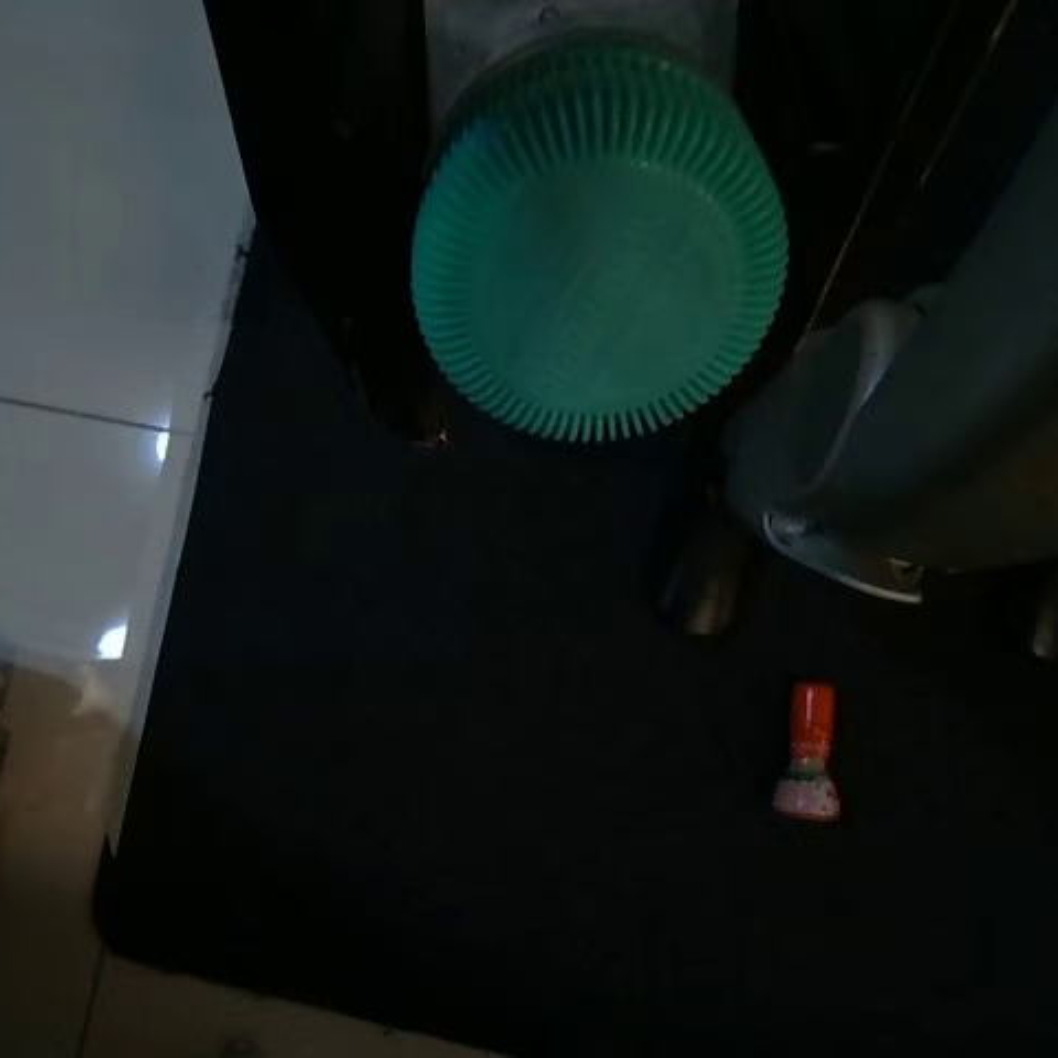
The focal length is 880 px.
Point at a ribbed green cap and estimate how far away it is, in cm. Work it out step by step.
Pixel: (600, 241)
Opposite edges: (512, 425), (691, 66)
Size in pixels = sqrt((691 - 512)^2 + (425 - 66)^2) = 401 px
True size: about 3.1 cm
Distance from the camera = focal length * true size / size in pixels = 880 * 3.1 / 401 = 6.8 cm
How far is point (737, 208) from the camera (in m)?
0.065
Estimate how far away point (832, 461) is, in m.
0.266
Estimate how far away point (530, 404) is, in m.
0.077
